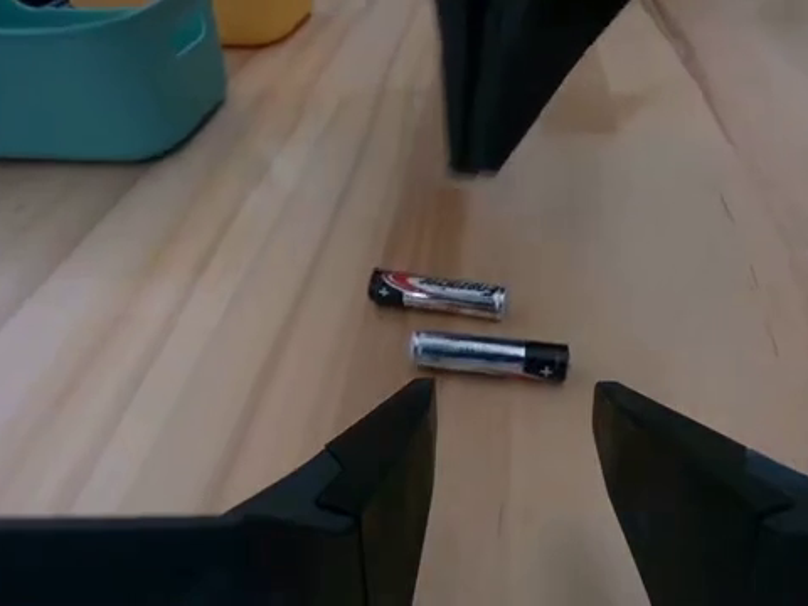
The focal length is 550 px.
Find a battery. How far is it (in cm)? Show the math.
Location: (443, 350)
Edges: (412, 347), (567, 364)
Apparent size = √((567 − 412)² + (364 − 347)²) = 156 px
Actual size ≈ 4.3 cm
Distance = focal length × actual size ÷ apparent size = 550 × 4.3 ÷ 156 = 15.2 cm
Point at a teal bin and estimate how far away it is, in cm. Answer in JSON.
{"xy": [58, 83], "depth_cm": 21.2}
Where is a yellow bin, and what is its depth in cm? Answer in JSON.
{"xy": [263, 27], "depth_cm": 33.4}
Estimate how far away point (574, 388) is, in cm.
14.9
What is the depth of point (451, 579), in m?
0.115
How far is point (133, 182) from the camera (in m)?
0.234
